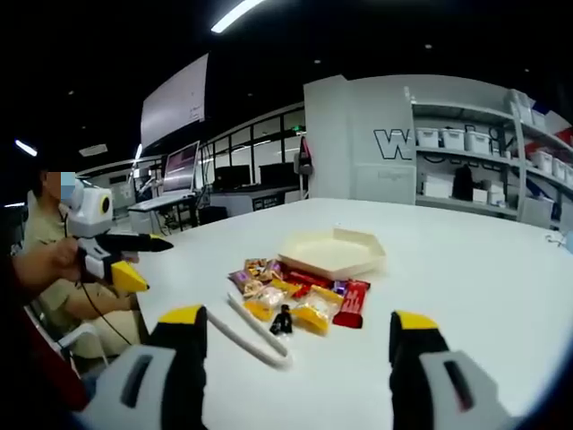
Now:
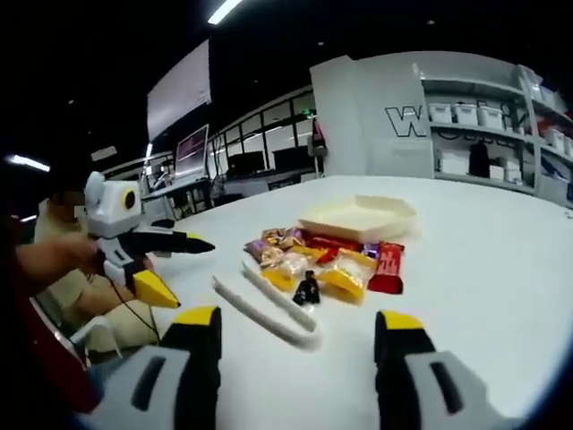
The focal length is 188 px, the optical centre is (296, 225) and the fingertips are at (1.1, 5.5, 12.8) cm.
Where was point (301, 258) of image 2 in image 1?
[278, 293]
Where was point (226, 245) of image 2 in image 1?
[210, 270]
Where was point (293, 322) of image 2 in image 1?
[270, 348]
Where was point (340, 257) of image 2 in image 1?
[312, 294]
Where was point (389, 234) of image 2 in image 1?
[359, 271]
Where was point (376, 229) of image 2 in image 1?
[345, 269]
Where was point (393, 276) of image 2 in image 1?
[355, 313]
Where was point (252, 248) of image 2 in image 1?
[235, 278]
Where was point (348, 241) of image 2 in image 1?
[320, 278]
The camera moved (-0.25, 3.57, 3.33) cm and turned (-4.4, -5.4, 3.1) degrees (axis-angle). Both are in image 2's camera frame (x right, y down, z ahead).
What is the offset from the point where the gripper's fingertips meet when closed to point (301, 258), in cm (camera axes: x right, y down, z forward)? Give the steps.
Same point in image 1: (278, 293)
Lens distortion: too large to triangulate
Estimated depth ≈ 22.2 cm
Right of the camera = (x − centre x) × depth / focal length = (301 − 296) × 22.2 / 188 = 0.6 cm
Down from the camera = (y − centre y) × depth / focal length = (258 − 225) × 22.2 / 188 = 3.9 cm
Offset = (right, down, depth) − fingertips = (0.6, 3.9, 22.2) − (1.1, 5.5, 12.8) = (-0.5, -1.6, 9.4) cm
Between the fingers? no
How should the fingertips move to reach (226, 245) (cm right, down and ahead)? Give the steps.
Same point in image 1: (210, 270)
Lens distortion: too large to triangulate
Estimated depth ≈ 32.6 cm
Right of the camera ≈ -12.9 cm
Down from the camera ≈ 3.8 cm
Offset = (right, down, depth) − fingertips = (-12.9, 3.8, 32.6) − (1.1, 5.5, 12.8) = (-14.0, -1.7, 19.8) cm
Between the fingers? no
